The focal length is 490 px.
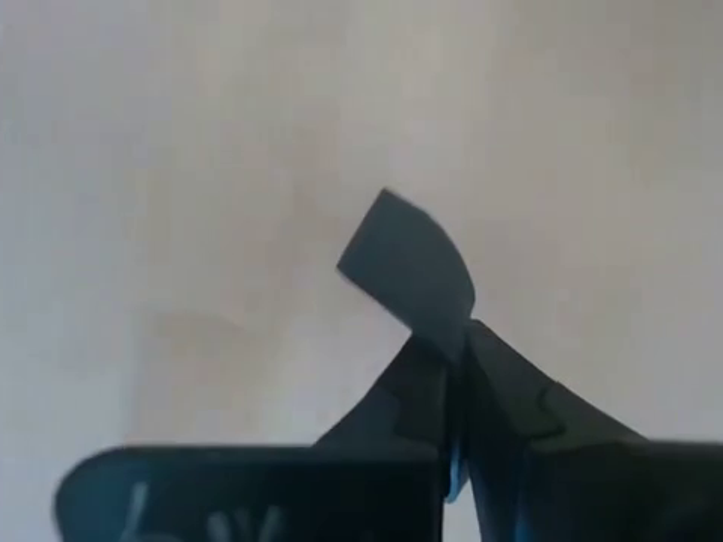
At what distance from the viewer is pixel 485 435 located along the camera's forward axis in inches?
2.79

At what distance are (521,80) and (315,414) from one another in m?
0.12

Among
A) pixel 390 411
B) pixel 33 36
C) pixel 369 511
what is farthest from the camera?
pixel 33 36

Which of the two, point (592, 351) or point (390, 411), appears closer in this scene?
point (390, 411)

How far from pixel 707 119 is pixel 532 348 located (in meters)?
0.09

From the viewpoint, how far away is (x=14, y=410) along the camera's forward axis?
0.16 metres

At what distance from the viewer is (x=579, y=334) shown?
16.2 cm

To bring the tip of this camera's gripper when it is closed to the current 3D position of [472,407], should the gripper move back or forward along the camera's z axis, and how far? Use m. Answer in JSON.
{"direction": "back", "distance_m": 0.031}

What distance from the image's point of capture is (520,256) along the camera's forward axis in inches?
6.16

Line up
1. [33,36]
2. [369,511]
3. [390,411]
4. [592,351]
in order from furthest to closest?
1. [592,351]
2. [33,36]
3. [390,411]
4. [369,511]

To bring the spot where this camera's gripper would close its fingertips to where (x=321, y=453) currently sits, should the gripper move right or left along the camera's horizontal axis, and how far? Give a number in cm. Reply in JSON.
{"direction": "left", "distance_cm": 1.9}

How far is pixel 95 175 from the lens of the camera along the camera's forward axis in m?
0.15

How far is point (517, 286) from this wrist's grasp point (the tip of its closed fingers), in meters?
0.06

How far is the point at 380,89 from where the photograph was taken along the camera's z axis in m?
0.15

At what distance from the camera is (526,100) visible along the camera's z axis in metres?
0.15

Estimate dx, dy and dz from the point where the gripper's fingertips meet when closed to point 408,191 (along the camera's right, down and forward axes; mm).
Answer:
(-1, -42, 43)

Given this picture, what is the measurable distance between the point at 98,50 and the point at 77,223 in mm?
50

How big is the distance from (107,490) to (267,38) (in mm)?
136

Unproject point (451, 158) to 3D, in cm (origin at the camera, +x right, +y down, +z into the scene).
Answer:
(2.8, -3.5, 15.1)

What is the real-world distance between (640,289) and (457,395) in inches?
4.38

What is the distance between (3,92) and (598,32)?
0.580ft

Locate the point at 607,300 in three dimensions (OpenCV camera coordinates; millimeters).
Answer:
(83, 10, 160)

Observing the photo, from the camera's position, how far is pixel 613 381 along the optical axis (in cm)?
16.5

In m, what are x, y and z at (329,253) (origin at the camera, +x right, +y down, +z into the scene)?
(-0.010, -0.005, 0.153)

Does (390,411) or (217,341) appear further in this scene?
(217,341)

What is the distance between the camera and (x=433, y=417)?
2.56 inches

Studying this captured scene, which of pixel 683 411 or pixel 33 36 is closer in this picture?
pixel 33 36
